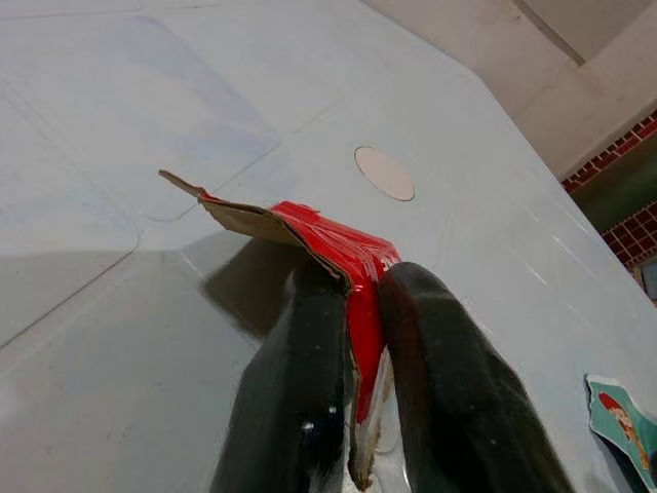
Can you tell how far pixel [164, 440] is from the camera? 10.3 cm
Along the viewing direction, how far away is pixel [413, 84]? 44.0 cm
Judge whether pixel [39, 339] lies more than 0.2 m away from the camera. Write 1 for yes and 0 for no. 0
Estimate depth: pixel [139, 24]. 22.4 cm
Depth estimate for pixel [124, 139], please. 16.5 cm
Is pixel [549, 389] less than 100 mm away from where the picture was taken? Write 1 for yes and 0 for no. 0
